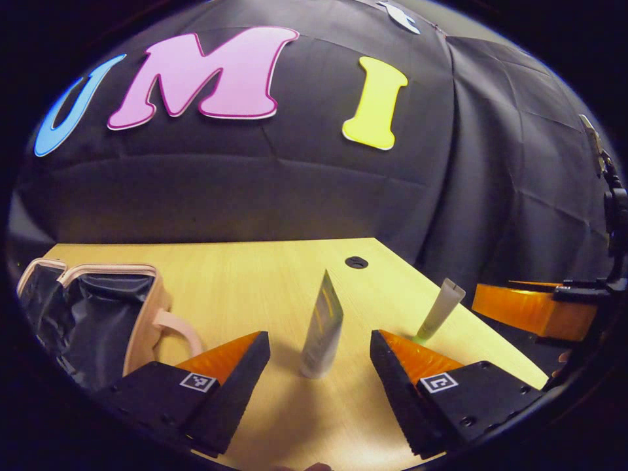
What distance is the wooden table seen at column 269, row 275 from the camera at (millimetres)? The depth is 382 millimetres.
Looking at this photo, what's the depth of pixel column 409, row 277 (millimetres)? Pixel column 409, row 277 sits about 414 millimetres away.
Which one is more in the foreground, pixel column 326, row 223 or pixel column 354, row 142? That's pixel column 354, row 142.
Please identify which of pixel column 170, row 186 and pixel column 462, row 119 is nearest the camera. Pixel column 170, row 186 is closest.
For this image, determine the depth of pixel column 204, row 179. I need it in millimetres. 361 millimetres or so.
